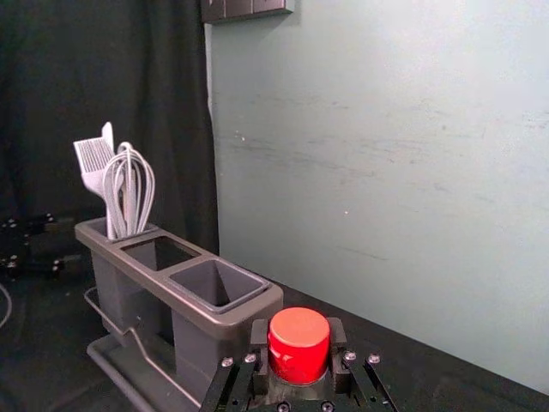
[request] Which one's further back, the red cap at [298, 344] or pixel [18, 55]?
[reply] pixel [18, 55]
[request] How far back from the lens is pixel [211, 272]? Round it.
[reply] 28 cm
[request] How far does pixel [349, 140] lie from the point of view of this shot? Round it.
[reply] 75 cm
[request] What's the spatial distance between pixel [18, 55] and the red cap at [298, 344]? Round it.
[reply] 86 cm
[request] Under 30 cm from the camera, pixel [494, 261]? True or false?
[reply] false
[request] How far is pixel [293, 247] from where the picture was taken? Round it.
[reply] 94 cm
